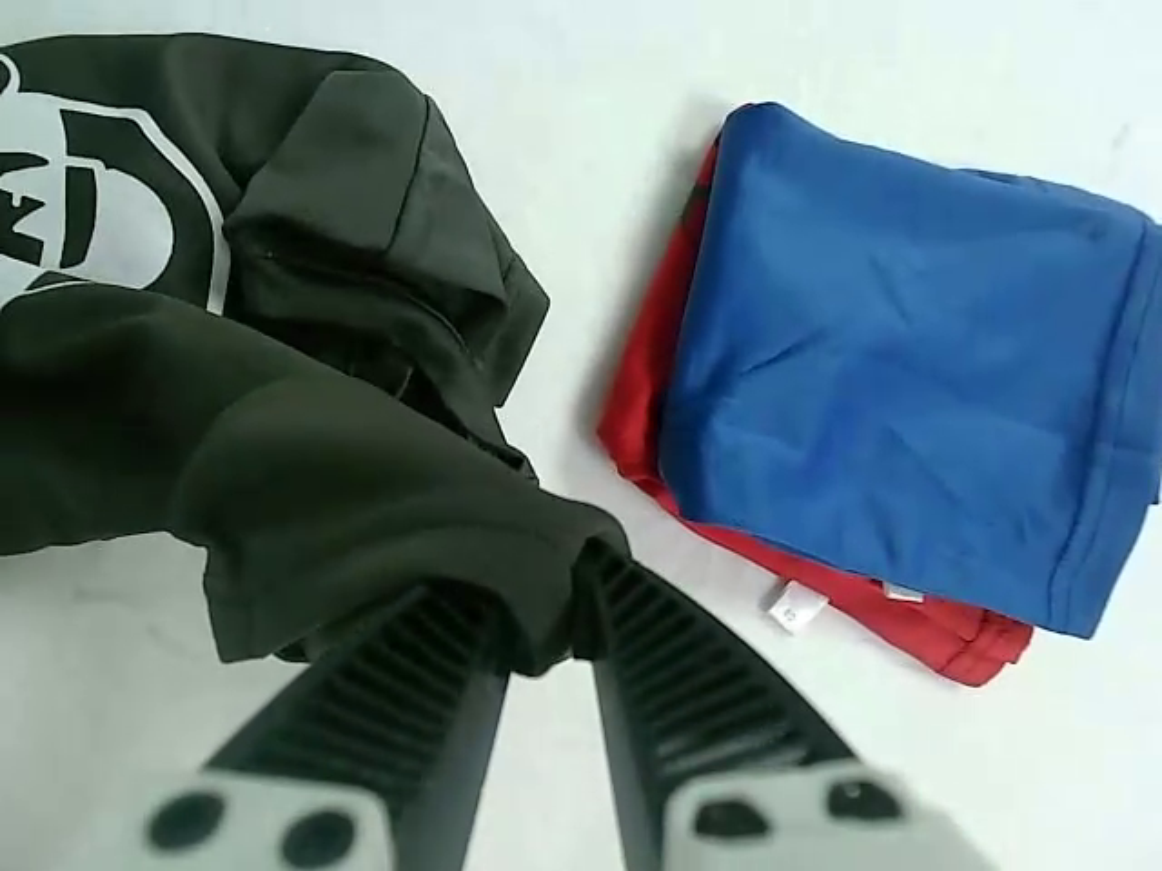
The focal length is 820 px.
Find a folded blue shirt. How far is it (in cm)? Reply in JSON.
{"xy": [908, 362], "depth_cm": 25.6}
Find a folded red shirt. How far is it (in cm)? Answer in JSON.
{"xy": [821, 583], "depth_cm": 27.4}
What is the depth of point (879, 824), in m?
0.072
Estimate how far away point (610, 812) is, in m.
0.270
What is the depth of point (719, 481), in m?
0.234
